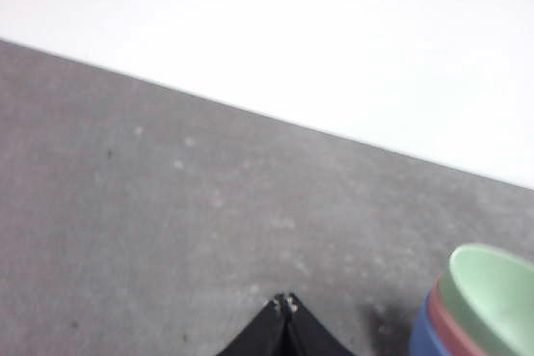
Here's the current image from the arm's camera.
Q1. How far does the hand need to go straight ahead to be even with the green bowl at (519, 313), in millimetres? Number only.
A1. 213

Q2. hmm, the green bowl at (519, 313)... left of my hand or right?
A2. right

